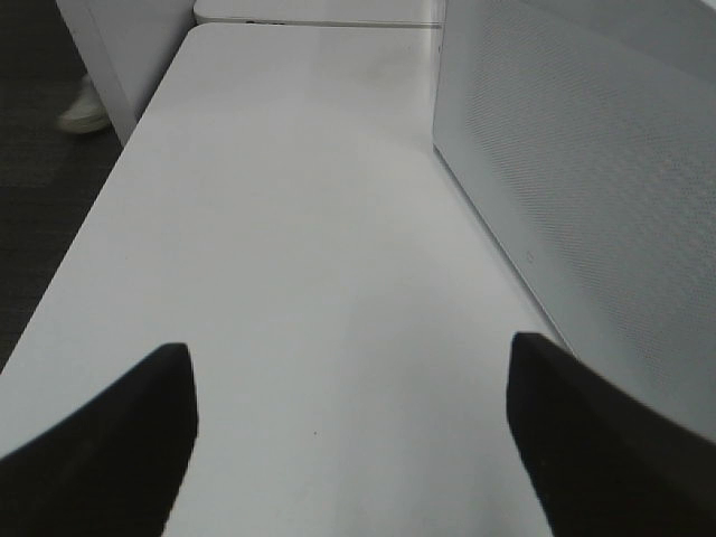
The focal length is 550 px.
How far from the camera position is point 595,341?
1.223 ft

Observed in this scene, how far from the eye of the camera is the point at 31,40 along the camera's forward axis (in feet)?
7.579

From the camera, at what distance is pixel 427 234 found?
0.500 m

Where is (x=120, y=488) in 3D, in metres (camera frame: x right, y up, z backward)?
(-0.036, -0.037, -0.086)

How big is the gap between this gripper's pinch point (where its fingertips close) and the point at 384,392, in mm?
287

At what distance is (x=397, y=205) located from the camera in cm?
52.6

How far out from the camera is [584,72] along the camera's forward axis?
0.312 m

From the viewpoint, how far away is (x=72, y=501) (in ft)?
0.232

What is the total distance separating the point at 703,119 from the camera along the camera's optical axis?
0.792 ft

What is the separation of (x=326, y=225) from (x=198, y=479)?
0.783ft

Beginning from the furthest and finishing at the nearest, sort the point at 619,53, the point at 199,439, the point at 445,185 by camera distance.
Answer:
the point at 445,185 > the point at 199,439 > the point at 619,53

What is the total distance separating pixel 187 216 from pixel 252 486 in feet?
0.866

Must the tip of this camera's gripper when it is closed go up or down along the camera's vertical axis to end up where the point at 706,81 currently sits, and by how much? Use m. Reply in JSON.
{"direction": "up", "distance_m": 0.100}

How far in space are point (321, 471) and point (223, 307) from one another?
0.517 ft

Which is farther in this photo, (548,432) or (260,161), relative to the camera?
(260,161)

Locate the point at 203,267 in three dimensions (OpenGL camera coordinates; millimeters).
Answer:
(-133, -21, -481)

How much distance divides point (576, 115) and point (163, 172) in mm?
405

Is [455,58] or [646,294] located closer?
[646,294]

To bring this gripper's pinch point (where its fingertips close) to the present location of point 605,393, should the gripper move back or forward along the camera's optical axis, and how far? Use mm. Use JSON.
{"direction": "back", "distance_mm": 29}

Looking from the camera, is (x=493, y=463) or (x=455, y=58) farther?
(x=455, y=58)

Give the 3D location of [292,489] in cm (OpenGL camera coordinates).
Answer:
(-4.0, -15.6, -35.4)

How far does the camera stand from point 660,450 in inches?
2.94

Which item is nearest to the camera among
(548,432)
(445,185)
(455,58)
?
(548,432)

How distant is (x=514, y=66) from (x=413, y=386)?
0.237 m

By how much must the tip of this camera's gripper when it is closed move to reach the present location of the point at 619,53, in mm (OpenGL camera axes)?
(133, 128, -160)

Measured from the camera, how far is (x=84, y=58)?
1.934ft
